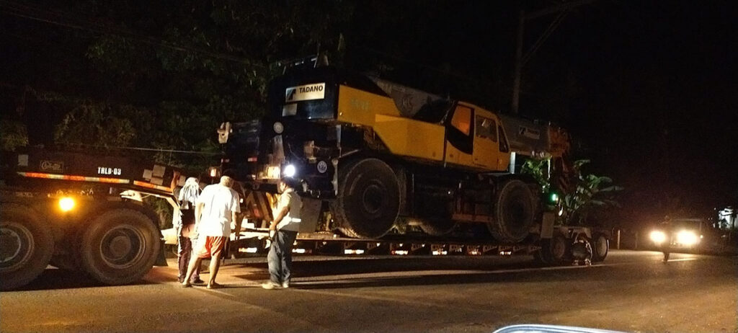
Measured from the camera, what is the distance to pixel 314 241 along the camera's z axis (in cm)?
1109

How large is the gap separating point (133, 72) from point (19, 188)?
6314 mm

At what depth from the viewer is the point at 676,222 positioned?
2902cm

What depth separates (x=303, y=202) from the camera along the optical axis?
10.5 meters

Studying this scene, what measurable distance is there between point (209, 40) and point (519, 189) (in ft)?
24.9

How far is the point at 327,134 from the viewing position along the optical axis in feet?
36.9

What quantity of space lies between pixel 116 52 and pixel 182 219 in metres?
5.42

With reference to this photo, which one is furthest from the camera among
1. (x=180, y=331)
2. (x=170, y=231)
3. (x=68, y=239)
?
(x=170, y=231)

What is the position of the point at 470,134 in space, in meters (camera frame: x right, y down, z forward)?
(2.05, -0.65, 13.46)

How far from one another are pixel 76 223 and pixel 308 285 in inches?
135

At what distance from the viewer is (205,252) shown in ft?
30.0

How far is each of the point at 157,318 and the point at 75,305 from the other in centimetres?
122

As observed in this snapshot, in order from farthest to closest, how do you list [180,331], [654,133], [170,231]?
[654,133]
[170,231]
[180,331]

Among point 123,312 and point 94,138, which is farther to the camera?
point 94,138

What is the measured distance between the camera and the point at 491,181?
46.9 ft

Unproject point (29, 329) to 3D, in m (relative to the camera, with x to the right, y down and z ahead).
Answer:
(-3.32, 1.59, 6.50)

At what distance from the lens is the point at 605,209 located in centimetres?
2931

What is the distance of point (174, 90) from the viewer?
15.3m

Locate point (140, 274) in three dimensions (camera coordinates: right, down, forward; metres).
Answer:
(-3.23, 1.52, 9.40)

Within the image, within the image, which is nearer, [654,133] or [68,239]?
[68,239]

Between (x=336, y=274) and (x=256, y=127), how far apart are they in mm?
3053

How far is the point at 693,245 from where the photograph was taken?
90.0 ft

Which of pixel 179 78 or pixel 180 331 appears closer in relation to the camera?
pixel 180 331
